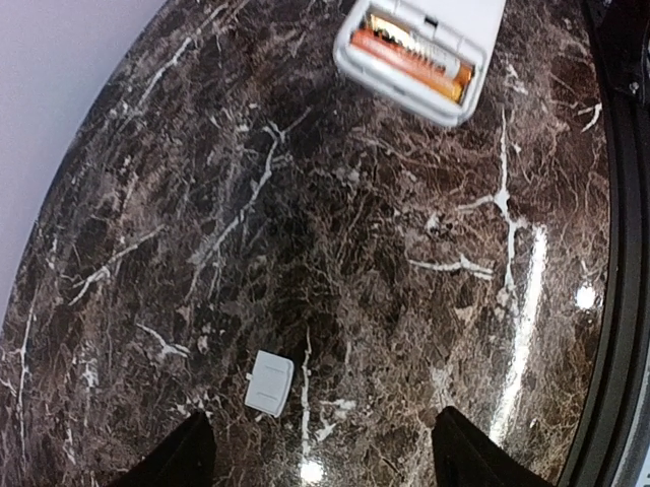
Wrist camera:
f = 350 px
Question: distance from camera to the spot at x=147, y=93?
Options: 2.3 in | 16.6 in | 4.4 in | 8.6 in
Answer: 16.6 in

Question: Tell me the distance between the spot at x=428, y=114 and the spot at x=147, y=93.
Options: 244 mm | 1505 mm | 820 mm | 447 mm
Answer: 447 mm

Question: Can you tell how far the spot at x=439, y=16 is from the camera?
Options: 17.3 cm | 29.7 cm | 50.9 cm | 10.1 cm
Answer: 10.1 cm

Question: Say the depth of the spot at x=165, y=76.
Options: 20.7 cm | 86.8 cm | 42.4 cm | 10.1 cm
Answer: 42.4 cm

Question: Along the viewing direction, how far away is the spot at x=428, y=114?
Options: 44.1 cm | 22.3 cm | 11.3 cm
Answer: 11.3 cm

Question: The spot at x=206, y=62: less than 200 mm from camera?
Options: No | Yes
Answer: No

